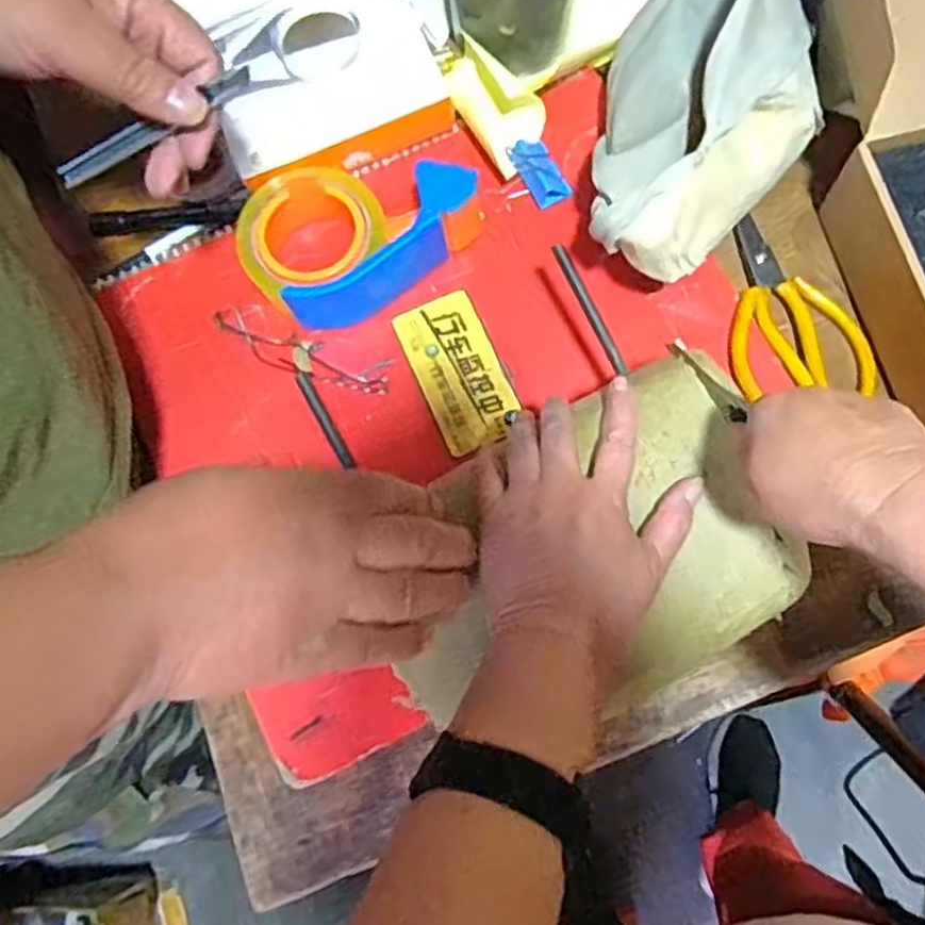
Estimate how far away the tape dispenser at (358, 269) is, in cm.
56.2
